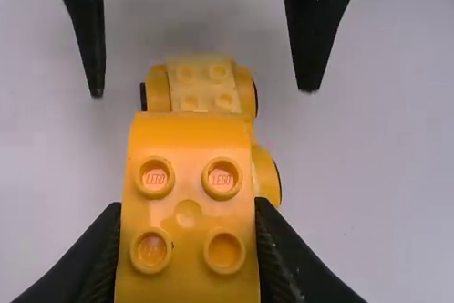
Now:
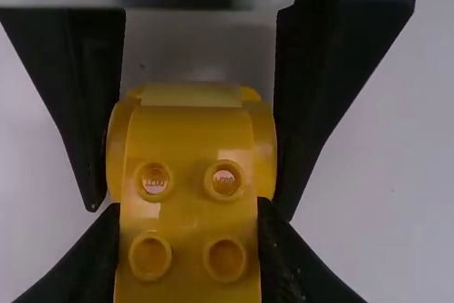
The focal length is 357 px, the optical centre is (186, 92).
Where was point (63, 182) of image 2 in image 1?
[126, 137]
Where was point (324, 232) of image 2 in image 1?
[305, 140]
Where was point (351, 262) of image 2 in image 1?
[325, 155]
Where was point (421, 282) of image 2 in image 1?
[368, 159]
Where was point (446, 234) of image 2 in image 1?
[376, 130]
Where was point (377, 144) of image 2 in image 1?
[325, 87]
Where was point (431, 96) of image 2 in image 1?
[349, 56]
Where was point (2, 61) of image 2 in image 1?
[62, 67]
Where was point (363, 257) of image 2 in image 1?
[332, 151]
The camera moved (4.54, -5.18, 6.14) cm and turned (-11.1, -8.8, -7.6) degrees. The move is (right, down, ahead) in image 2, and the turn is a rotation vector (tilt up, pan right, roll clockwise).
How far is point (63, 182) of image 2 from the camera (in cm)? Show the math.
Same point in image 1: (126, 137)
Lens distortion: small
Without the rotation = (126, 137) rotated by (11.1, 8.8, 7.6) degrees = (181, 63)
Shift in y = 63 - 182 = -119 px
Pixels from centre = 63 - 92 = -29 px
Depth = (focal length * move down - pixels from centre * move ahead) / shift = (357 * (-5.18) - (-29) * 6.14) / (-119) = (-1849.26 - (-178.06)) / (-119) = -1671.2 / (-119) = 14.0 cm
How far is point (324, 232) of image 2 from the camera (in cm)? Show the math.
Same point in image 1: (305, 140)
Lens distortion: small
Without the rotation = (305, 140) rotated by (11.1, 8.8, 7.6) degrees = (365, 91)
Shift in y = 91 - 232 = -141 px
Pixels from centre = 91 - 92 = -1 px
Depth = (focal length * move down - pixels from centre * move ahead) / shift = (357 * (-5.18) - (-1) * 6.14) / (-141) = (-1849.26 - (-6.14)) / (-141) = -1843.12 / (-141) = 13.1 cm
